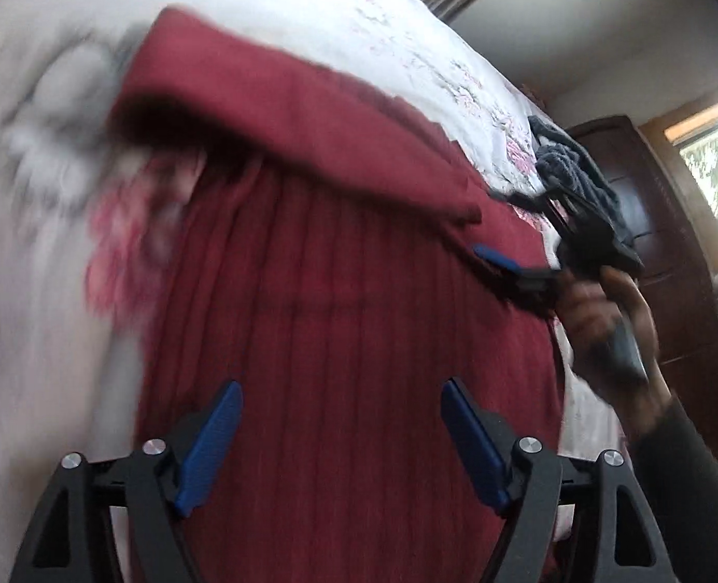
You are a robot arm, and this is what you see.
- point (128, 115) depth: 11.8 centimeters
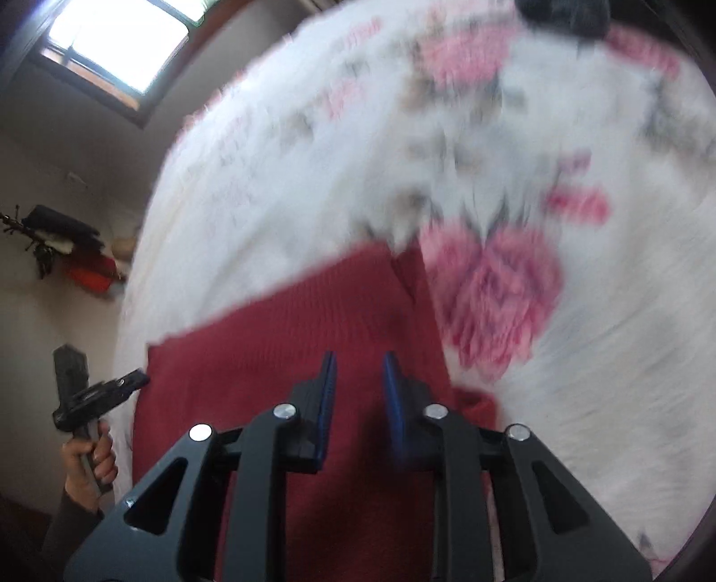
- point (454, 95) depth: 17.6 centimeters
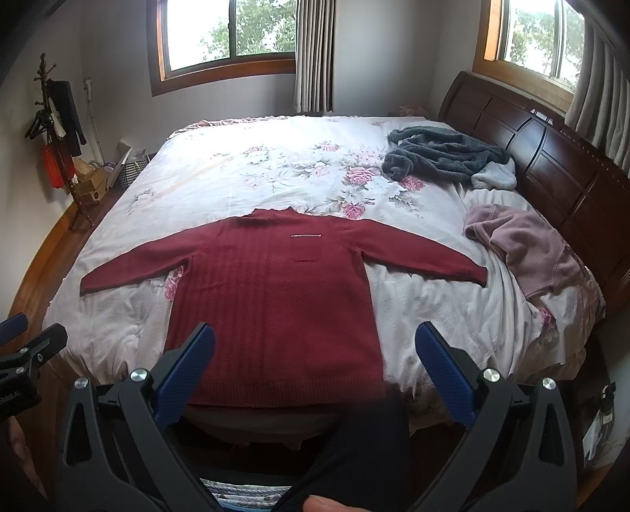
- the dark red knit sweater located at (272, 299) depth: 53.2 centimeters
